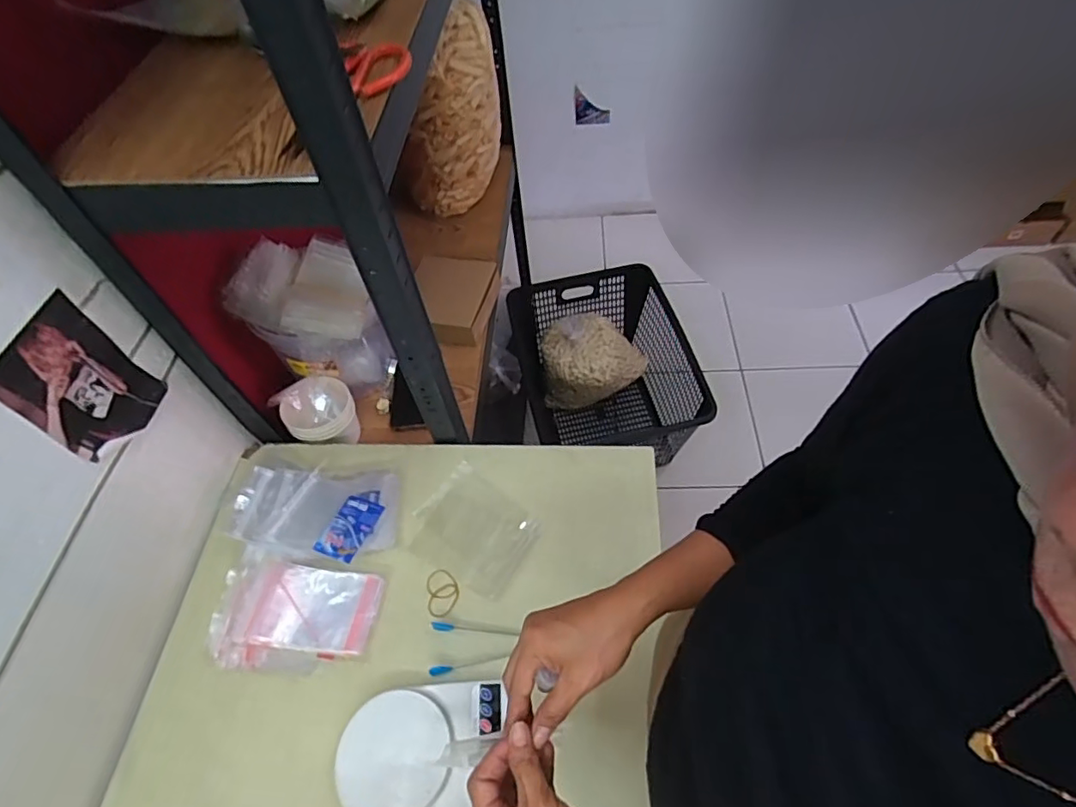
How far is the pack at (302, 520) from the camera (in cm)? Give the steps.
Edge pixels: (230, 510), (397, 518)
Actual size ≈ 22.1 cm
Size in pixels = √((397 − 230)² + (518 − 510)²) = 167 px
Focal length ≈ 560 px
Depth = focal length × actual size / size in pixels = 560 × 22.1 / 167 = 74.1 cm
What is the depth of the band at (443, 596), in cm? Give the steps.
Edge pixels: (443, 569), (443, 618)
Actual size ≈ 6.0 cm
Size in pixels = 618 − 569 = 49 px
Depth = focal length × actual size / size in pixels = 560 × 6.0 / 49 = 68.6 cm
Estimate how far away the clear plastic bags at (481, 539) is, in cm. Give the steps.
Edge pixels: (427, 499), (518, 570)
Actual size ≈ 14.9 cm
Size in pixels = √((518 − 427)² + (570 − 499)²) = 115 px
Depth = focal length × actual size / size in pixels = 560 × 14.9 / 115 = 72.6 cm
